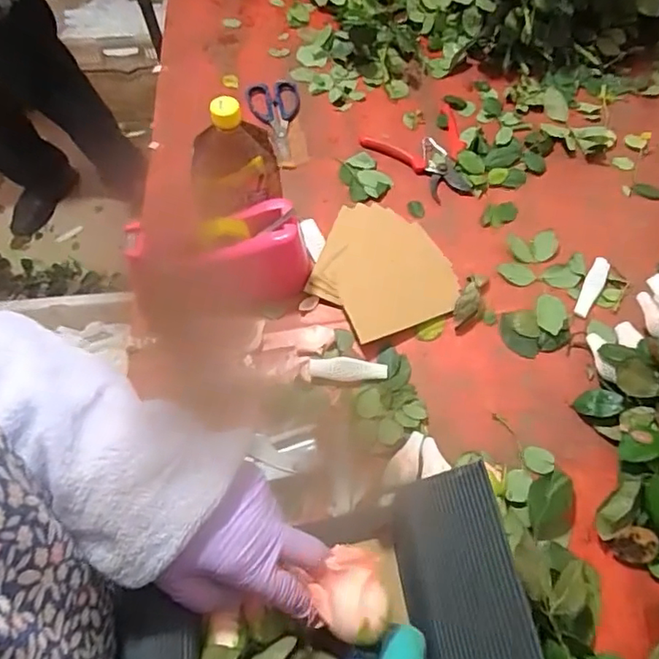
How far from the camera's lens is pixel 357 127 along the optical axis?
0.785 metres

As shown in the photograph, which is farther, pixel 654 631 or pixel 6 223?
pixel 6 223

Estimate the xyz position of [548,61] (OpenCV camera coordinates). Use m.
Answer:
(0.360, -0.442, 0.812)

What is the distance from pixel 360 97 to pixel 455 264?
33.5 cm

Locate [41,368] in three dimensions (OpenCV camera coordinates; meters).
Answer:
(-0.182, 0.022, 0.369)

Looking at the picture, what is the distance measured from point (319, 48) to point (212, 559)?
2.584 feet

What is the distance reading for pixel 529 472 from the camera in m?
0.563

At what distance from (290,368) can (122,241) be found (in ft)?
3.765

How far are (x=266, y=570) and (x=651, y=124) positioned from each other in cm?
83.2

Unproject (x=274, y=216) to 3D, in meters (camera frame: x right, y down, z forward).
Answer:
(-0.059, -0.130, 0.604)

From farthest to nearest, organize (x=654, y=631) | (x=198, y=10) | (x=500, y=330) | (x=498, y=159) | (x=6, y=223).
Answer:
1. (x=6, y=223)
2. (x=198, y=10)
3. (x=498, y=159)
4. (x=500, y=330)
5. (x=654, y=631)

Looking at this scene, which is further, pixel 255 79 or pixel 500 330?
pixel 255 79

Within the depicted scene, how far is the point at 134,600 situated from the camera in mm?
398

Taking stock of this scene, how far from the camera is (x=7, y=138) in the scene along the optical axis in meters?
1.456

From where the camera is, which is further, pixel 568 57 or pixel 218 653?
pixel 568 57

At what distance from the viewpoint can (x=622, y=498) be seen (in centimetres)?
51.3

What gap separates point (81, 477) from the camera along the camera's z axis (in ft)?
1.113

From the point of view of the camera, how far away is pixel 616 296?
2.123ft

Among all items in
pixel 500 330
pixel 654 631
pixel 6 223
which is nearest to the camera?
pixel 654 631

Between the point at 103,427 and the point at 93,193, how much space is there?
1.359m

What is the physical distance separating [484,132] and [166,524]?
664 millimetres

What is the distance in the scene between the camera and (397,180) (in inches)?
28.87

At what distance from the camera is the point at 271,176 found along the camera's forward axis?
60.5 cm
